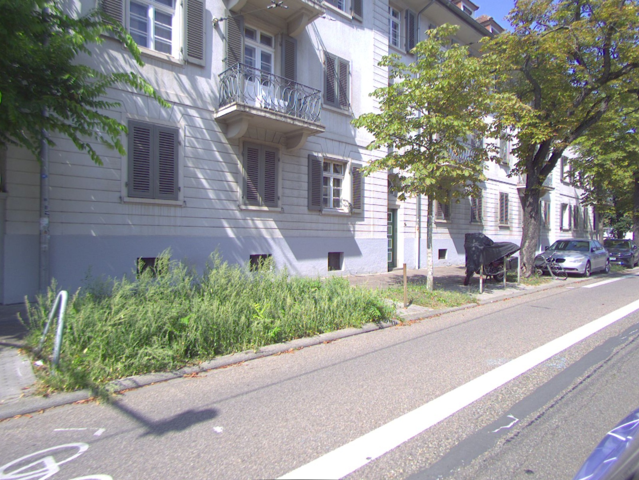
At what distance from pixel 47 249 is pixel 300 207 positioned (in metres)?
6.74

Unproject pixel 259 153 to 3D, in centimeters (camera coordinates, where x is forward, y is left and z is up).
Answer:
(1102, 169, 232)

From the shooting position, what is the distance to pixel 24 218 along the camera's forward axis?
7.37 meters

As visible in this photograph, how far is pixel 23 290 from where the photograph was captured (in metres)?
7.37

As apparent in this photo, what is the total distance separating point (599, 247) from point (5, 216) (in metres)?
19.5

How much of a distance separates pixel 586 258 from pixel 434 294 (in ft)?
32.1

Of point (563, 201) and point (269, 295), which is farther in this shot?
point (563, 201)

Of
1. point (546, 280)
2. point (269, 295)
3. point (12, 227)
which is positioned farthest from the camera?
point (546, 280)

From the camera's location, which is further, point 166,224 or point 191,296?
point 166,224

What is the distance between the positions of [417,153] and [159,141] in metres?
6.15

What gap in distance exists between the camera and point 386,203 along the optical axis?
1498 cm

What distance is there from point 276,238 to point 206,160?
2933mm

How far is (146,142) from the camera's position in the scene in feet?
29.6

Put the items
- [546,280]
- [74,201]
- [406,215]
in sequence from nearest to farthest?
[74,201], [546,280], [406,215]

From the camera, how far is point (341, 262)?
13.6 meters

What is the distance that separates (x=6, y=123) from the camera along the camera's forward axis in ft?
17.9

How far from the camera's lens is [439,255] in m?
18.1

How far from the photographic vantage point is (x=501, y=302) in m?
9.27

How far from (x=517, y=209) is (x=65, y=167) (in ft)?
76.5

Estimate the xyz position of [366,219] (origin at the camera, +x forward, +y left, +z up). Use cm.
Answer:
(1425, -166, 70)

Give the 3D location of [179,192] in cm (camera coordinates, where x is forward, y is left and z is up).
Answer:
(949, 340, 111)

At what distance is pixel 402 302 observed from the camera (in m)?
8.79

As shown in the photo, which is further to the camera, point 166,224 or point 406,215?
point 406,215
